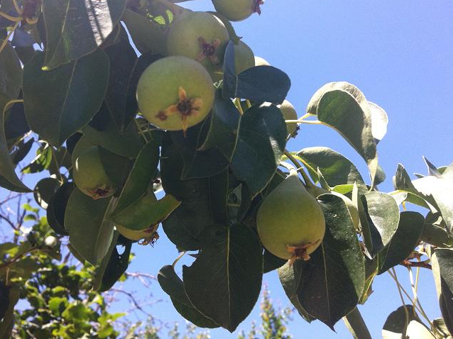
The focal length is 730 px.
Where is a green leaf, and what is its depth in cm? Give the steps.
Location: (333, 267)
Edge pixels: (326, 324), (340, 199)
Apparent span = sqrt((340 - 326)**2 + (324 - 199)**2) = 126 px
True span ~ 7.3 cm
Distance from the camera = focal length * true span / apparent span = 730 * 7.3 / 126 = 42.3 cm
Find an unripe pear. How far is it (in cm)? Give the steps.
Location: (290, 220)
Edge pixels: (290, 172), (293, 259)
Apparent span = sqrt((293 - 290)**2 + (259 - 172)**2) = 87 px
True span ~ 4.9 cm
Distance from the camera = focal length * true span / apparent span = 730 * 4.9 / 87 = 41.1 cm
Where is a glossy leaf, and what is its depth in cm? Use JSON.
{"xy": [77, 1], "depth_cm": 39.1}
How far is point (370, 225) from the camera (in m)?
0.43
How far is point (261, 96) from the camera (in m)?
0.42
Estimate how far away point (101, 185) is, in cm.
45.0
